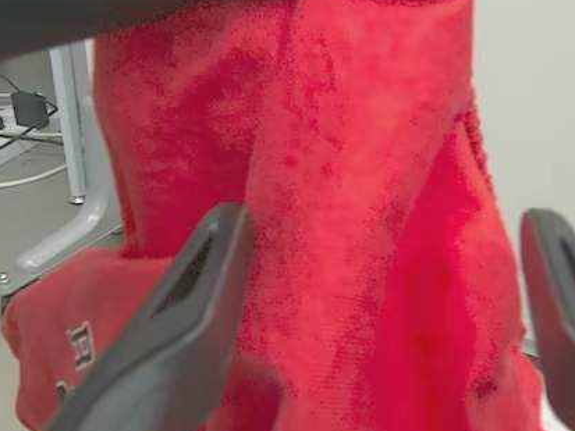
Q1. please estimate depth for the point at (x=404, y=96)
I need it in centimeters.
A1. roughly 9.4 centimetres

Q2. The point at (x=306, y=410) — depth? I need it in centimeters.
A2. roughly 8.8 centimetres

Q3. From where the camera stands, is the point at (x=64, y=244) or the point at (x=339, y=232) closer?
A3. the point at (x=339, y=232)

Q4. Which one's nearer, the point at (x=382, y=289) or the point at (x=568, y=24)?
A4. the point at (x=382, y=289)

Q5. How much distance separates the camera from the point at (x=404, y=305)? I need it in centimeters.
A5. roughly 9.7 centimetres

